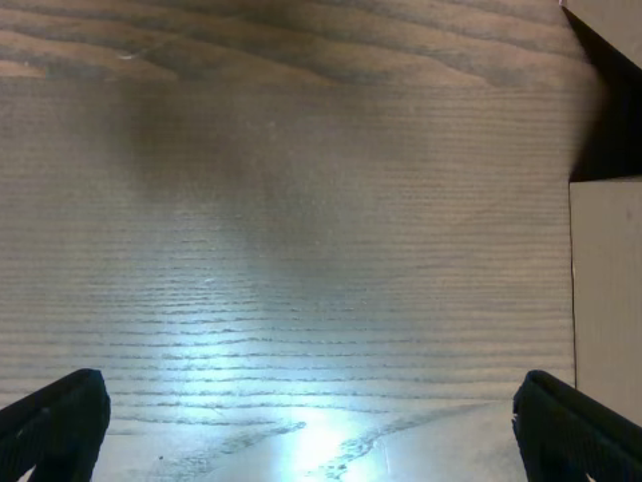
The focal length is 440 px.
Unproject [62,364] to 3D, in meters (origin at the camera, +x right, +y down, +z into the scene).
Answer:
(-0.130, 0.062, 0.212)

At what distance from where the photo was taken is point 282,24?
21.4 cm

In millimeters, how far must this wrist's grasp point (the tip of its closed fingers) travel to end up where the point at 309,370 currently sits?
146

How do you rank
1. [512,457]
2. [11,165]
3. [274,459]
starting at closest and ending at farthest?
[11,165], [274,459], [512,457]

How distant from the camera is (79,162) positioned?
0.20 meters

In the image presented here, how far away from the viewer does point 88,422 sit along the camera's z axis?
87mm

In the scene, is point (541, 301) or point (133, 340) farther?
point (541, 301)

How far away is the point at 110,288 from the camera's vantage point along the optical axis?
213 mm

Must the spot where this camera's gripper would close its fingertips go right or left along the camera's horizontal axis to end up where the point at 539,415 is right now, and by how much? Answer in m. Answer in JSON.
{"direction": "right", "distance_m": 0.047}

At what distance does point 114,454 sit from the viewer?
0.730 feet

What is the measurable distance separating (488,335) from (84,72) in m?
0.25

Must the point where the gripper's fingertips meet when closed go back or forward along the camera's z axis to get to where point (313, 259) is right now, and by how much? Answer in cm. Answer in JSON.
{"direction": "forward", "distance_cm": 13.5}

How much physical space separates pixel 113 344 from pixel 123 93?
0.409ft

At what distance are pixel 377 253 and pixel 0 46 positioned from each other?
0.21 metres

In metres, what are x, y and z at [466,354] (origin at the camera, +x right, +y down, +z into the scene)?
(0.083, 0.065, 0.253)

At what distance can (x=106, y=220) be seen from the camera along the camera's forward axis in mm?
209

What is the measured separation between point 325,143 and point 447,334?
12.6 cm

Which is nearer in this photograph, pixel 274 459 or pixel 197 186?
pixel 197 186

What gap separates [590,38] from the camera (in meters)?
0.24

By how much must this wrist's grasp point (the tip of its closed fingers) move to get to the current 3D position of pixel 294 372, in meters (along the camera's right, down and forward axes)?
(-0.010, 0.038, 0.140)

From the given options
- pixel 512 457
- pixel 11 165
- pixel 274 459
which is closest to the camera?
pixel 11 165

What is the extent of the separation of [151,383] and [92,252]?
74 mm

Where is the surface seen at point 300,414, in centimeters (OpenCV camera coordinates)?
(-1.2, 9.6, 23.9)

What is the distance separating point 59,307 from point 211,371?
82 millimetres

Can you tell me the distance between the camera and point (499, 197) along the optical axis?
0.806 ft

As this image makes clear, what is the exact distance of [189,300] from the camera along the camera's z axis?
8.69 inches

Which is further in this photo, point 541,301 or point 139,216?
point 541,301
